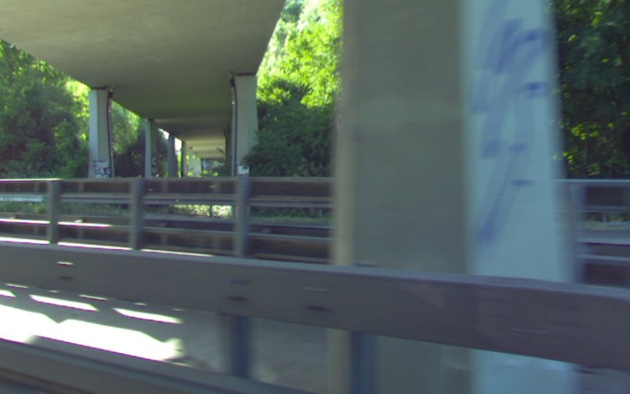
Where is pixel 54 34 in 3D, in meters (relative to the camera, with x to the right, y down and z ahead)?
(-7.51, -4.54, 20.40)

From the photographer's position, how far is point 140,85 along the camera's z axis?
3491cm

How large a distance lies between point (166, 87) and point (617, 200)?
2216cm

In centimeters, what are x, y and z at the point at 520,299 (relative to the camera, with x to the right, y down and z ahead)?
(187, 92, 727)

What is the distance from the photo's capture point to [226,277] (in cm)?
859

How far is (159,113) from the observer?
53899 mm

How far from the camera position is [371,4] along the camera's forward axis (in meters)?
3.59

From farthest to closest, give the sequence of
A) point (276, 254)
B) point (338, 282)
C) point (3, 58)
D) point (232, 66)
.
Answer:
point (3, 58)
point (232, 66)
point (338, 282)
point (276, 254)

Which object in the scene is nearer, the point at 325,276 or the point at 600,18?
the point at 325,276

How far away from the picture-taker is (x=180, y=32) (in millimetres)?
21297

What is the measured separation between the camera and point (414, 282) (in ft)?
27.7

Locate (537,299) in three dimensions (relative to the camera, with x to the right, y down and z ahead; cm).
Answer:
(200, 91, 723)

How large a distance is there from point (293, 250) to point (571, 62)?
64.4ft

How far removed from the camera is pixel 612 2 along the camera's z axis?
26.5 m

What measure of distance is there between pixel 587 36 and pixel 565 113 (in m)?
4.10

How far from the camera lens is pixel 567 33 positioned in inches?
944

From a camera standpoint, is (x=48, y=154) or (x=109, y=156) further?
(x=48, y=154)

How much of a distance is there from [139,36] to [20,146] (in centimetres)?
2068

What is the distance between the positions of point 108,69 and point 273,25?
10.4m

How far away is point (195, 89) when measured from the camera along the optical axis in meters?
38.2

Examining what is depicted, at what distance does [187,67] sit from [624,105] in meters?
15.4

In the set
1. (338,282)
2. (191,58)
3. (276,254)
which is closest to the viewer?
(276,254)
